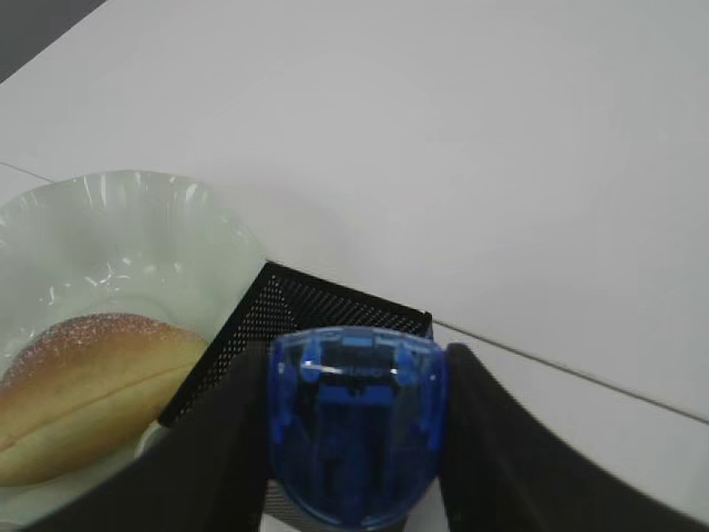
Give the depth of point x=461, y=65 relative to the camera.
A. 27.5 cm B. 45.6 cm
B
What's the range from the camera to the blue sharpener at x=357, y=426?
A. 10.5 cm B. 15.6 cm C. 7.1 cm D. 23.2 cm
A
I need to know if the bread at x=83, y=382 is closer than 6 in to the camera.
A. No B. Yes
A
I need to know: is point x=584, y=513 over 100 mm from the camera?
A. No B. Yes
A
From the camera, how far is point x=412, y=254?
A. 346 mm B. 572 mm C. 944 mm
A
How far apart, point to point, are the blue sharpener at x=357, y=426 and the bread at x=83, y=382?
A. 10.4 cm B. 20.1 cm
B
